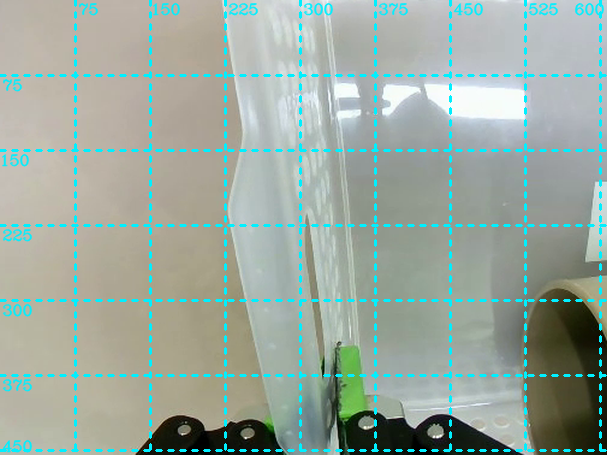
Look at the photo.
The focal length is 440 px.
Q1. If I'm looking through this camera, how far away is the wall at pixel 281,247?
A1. I'd say 3.6 inches.

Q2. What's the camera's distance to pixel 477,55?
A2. Depth: 5.4 inches.

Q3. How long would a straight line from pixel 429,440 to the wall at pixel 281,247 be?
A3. roughly 2.2 inches

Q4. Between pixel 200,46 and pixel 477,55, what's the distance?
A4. It's about 4.0 inches.

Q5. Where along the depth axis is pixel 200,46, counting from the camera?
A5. Looks like 6.0 inches.

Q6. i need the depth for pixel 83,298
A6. Depth: 8.0 inches.

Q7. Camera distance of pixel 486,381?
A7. I'd say 7.6 inches.

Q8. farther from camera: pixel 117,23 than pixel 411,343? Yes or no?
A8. No

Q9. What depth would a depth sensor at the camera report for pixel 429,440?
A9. The depth is 3.5 inches.

